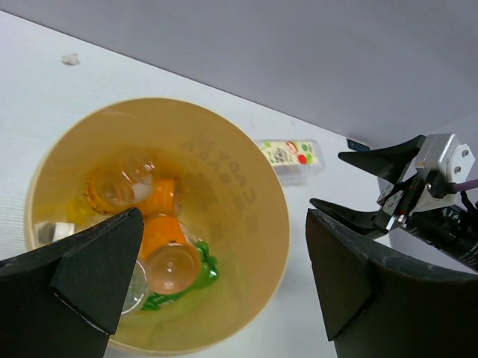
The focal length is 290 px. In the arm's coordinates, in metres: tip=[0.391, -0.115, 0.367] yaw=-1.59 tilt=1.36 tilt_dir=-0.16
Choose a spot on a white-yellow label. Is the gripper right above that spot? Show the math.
White-yellow label: at (281, 153)
Where the gripper would land: (103, 279)
Error right in the picture ≈ 0.273 m
Error up in the picture ≈ 0.247 m
Picture right, in the arm's axes = (cos(yaw), sin(yaw)) = (cos(-1.59), sin(-1.59)) = (-0.019, -1.000)
Picture up, in the arm's axes = (-sin(yaw), cos(yaw)) = (1.000, -0.019)
Move = error right × picture right + error up × picture up = 0.273 × (-0.019, -1.000) + 0.247 × (1.000, -0.019) = (0.242, -0.278) m
Target = tip + move = (0.391, -0.115) + (0.242, -0.278) = (0.633, -0.393) m
Distance to move = √(0.242² + (-0.278)²) = 0.369 m
Lined up (within 0.02 m)? 0.369 ≥ 0.02, so no
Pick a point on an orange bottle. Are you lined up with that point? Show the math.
Orange bottle: at (173, 259)
Where the gripper would land: (103, 279)
Error right in the picture ≈ 0.041 m
Error up in the picture ≈ 0.008 m
Picture right, in the arm's axes = (cos(yaw), sin(yaw)) = (cos(-1.59), sin(-1.59)) = (-0.019, -1.000)
Picture up, in the arm's axes = (-sin(yaw), cos(yaw)) = (1.000, -0.019)
Move = error right × picture right + error up × picture up = 0.041 × (-0.019, -1.000) + 0.008 × (1.000, -0.019) = (0.007, -0.041) m
Target = tip + move = (0.391, -0.115) + (0.007, -0.041) = (0.398, -0.156) m
Distance to move = √(0.007² + (-0.041)²) = 0.042 m
Lined up (within 0.02 m)? 0.042 ≥ 0.02, so no
